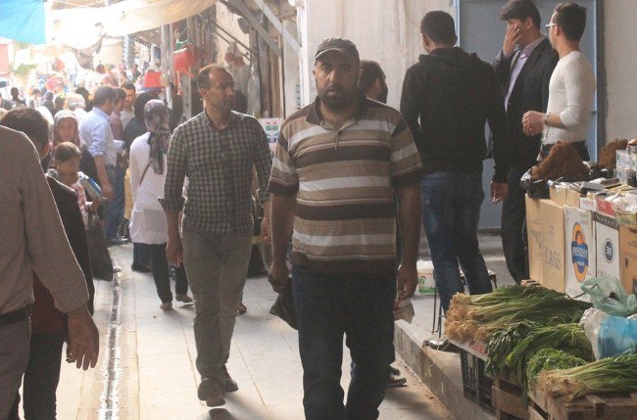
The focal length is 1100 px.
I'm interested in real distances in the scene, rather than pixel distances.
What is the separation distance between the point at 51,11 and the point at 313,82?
14642mm

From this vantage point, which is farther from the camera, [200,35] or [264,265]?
[200,35]

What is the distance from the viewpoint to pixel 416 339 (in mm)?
7929

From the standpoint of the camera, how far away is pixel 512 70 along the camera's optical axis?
26.1ft

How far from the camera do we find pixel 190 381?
7.91m

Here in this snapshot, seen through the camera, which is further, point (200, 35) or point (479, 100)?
point (200, 35)

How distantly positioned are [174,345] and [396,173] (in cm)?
433

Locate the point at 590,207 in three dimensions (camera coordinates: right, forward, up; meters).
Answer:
(1.58, 6.47, 0.02)

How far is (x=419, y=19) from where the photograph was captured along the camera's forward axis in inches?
487

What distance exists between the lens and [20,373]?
4148 mm

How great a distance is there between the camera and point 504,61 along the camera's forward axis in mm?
8201

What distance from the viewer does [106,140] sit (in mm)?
14566

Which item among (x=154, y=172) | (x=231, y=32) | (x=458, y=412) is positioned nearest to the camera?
(x=458, y=412)

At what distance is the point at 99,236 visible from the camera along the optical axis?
298 inches

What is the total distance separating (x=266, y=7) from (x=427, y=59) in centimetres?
635

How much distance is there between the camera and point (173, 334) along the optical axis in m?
9.51

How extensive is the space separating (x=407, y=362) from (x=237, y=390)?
1348 mm

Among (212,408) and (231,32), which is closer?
(212,408)

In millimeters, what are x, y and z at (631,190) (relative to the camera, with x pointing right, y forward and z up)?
(1773, 6324, 111)

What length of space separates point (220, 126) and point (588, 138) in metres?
5.80

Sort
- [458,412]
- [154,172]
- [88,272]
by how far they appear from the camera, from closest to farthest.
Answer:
[88,272] → [458,412] → [154,172]

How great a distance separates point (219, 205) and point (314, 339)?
2107 mm

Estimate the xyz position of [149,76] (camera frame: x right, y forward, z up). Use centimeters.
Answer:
(-338, 2193, 266)
